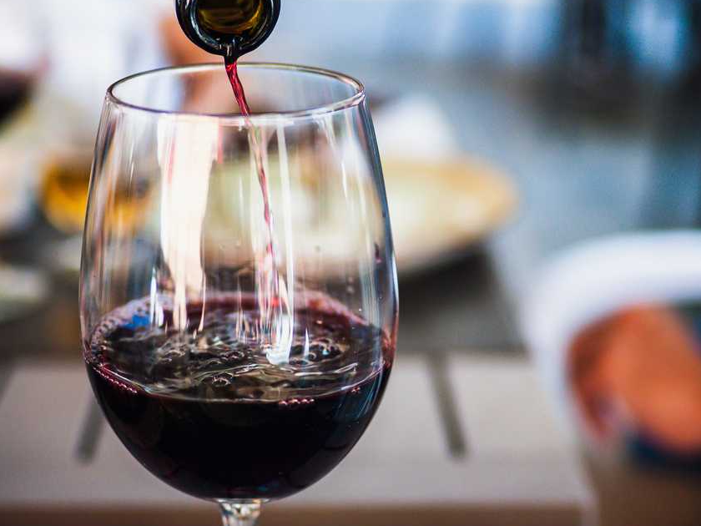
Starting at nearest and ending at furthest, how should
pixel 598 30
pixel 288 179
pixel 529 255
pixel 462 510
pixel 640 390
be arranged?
pixel 288 179 < pixel 462 510 < pixel 640 390 < pixel 529 255 < pixel 598 30

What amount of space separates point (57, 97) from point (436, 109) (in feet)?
11.5

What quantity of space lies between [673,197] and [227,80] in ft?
11.4

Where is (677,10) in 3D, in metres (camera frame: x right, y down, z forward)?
(1.52, -1.17, 5.09)

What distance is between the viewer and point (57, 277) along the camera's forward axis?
1.02 meters

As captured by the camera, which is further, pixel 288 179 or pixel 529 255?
pixel 529 255

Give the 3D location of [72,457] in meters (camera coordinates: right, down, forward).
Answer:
(-0.18, 0.13, 0.72)

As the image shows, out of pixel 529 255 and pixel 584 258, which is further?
pixel 529 255

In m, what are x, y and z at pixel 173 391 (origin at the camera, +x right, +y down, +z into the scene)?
(-0.07, 0.05, 0.45)

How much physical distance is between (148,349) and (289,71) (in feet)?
0.45

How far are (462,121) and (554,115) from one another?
47 cm

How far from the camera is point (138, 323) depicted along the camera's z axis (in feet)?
1.51

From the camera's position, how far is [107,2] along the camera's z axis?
63.0 inches

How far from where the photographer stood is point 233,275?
45cm

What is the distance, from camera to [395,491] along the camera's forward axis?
2.26ft

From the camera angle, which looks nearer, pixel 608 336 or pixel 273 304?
pixel 273 304

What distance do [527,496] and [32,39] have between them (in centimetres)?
59

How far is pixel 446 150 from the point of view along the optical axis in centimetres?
141

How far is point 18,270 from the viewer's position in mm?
1022

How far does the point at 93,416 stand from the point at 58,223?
15.1 inches

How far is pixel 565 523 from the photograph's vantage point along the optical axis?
0.69 metres

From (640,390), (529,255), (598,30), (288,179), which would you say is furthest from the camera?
(598,30)

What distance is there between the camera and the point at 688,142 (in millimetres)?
4136
